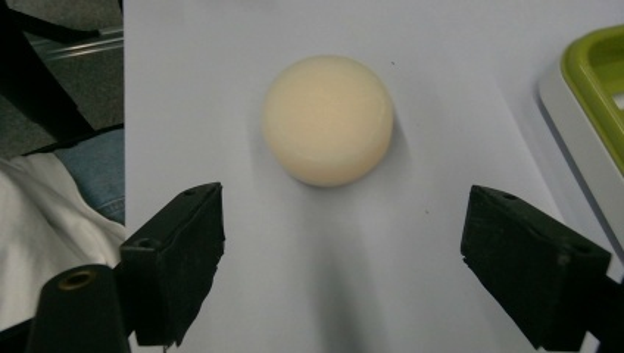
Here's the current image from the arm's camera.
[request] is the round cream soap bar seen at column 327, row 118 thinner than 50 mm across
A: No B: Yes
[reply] A
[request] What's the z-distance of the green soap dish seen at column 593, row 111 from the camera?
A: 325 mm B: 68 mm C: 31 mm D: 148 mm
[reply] D
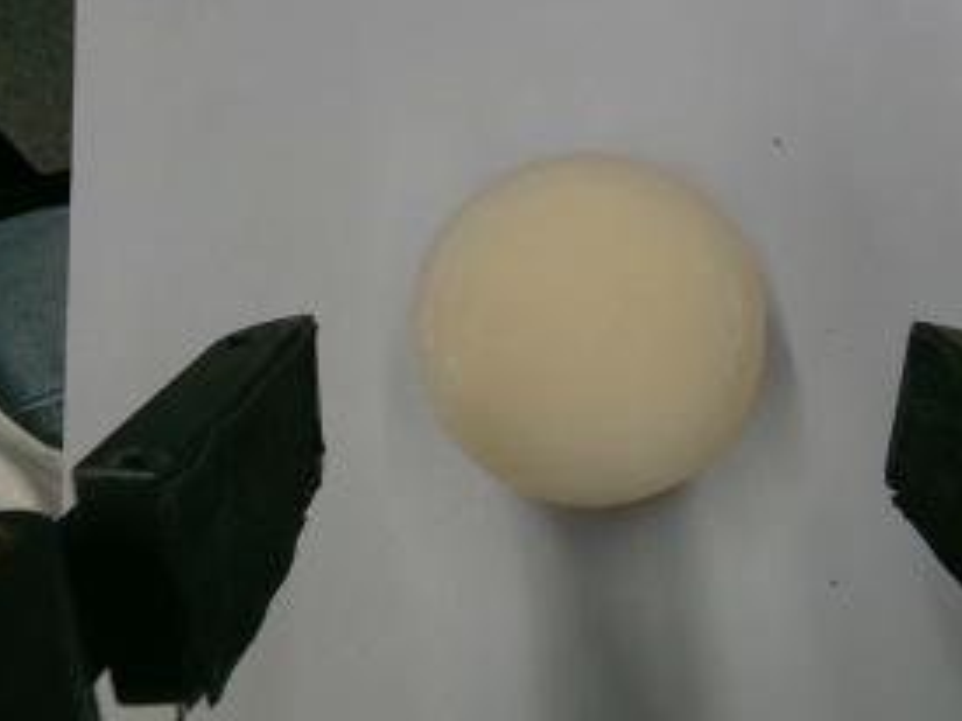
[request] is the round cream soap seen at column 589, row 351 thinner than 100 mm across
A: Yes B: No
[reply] A
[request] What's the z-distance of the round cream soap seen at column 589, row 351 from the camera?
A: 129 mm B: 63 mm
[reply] A
